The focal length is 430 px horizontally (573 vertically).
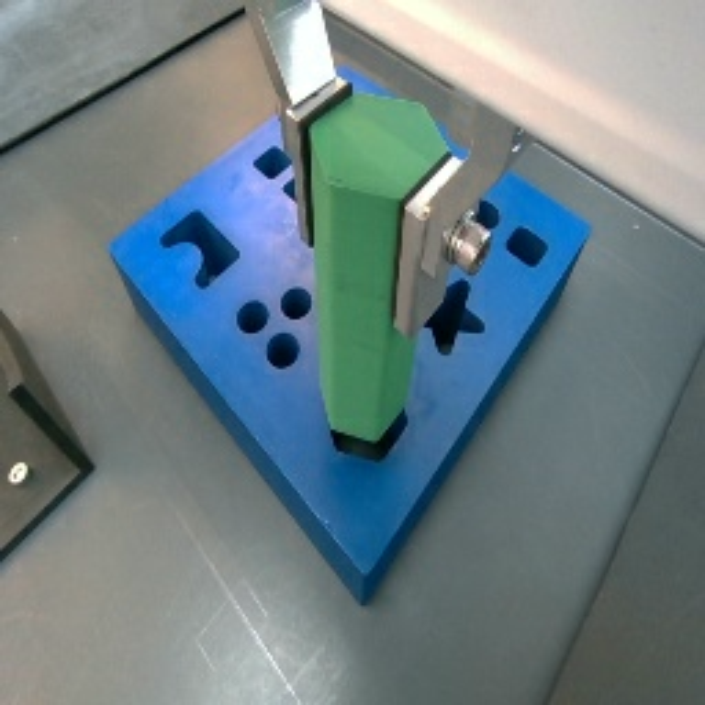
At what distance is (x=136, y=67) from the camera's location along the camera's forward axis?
44.5cm

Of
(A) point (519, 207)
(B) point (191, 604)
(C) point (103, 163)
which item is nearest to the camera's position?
(B) point (191, 604)

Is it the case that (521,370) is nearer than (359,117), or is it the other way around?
(359,117)

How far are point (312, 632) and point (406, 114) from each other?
0.618 feet

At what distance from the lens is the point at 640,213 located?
352mm

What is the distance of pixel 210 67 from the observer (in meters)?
0.454

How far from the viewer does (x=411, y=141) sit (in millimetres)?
123

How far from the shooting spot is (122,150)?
1.293 feet

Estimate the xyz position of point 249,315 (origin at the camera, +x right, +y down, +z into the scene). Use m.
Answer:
(-0.057, -0.017, 0.256)

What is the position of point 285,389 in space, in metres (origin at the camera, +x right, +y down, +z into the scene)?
(-0.031, 0.015, 0.225)

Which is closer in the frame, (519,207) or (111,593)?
(111,593)

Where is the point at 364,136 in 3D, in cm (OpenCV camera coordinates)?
(0.6, -4.7, 12.4)

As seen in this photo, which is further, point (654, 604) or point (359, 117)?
point (654, 604)

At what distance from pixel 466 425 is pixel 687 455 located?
13.3 centimetres

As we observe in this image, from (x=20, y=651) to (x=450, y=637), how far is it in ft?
0.718

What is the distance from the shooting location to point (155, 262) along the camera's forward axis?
26.6 cm

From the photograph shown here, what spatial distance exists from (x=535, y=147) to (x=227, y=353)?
1.046 feet

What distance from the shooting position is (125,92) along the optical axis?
17.15 inches

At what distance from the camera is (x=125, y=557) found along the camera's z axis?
0.775 feet

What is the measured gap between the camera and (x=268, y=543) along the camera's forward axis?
239mm

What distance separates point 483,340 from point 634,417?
118 millimetres

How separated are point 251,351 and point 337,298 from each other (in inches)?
4.27

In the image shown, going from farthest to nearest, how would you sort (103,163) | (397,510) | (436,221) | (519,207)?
(103,163), (519,207), (397,510), (436,221)
